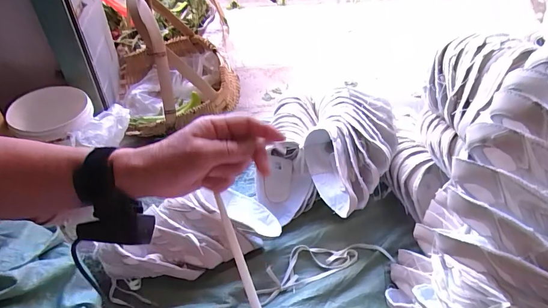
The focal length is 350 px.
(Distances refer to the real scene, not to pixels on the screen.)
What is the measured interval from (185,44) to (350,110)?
647mm

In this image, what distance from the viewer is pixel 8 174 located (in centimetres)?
30.4

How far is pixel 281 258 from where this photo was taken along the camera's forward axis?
837 millimetres

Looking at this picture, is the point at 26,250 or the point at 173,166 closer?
the point at 173,166

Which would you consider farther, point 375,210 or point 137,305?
point 375,210

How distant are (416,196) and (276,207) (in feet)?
1.191

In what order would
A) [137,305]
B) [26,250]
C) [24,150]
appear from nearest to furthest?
[24,150] < [26,250] < [137,305]

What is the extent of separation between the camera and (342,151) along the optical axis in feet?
2.686

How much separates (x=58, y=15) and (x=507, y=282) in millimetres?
1083

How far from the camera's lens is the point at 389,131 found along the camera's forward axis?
98.3 cm

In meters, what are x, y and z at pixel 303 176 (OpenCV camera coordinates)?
(0.081, 0.061, 0.938)

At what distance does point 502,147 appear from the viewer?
1.571 ft

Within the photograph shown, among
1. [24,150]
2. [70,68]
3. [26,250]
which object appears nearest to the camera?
[24,150]

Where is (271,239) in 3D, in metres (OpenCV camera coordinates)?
(-0.007, 0.221, 0.900)

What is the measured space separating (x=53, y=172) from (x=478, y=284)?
24.10 inches

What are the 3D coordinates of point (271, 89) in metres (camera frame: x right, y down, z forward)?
(-0.011, -0.254, 1.365)

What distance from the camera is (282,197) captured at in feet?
3.152

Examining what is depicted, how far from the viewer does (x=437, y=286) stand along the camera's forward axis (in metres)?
0.632

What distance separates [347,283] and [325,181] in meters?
0.249

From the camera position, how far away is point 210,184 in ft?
1.156

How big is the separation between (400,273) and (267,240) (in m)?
0.326

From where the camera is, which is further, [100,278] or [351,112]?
[351,112]

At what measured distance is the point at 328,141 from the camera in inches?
36.67
